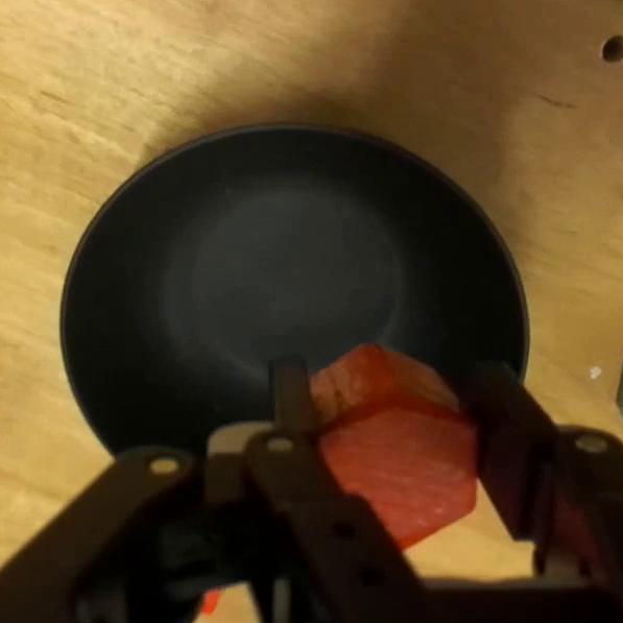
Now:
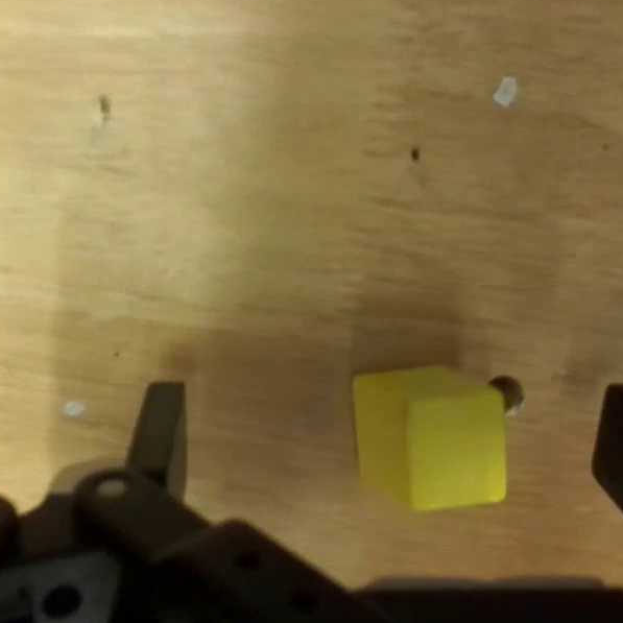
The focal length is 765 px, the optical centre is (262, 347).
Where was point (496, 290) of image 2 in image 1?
out of view
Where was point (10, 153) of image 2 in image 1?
out of view
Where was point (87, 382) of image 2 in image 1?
out of view
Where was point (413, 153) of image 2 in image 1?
out of view
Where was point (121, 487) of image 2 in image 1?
on the gripper
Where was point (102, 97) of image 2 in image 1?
out of view
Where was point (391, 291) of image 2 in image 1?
out of view
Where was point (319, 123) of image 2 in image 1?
out of view
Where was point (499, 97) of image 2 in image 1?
out of view
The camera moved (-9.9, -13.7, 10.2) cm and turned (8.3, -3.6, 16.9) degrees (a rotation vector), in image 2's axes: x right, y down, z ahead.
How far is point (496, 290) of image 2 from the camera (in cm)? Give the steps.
Match in image 1: out of view, so can't triangulate
Estimated depth: about 17.3 cm
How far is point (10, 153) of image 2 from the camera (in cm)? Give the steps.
Match in image 1: out of view, so can't triangulate
Estimated depth: about 16.4 cm
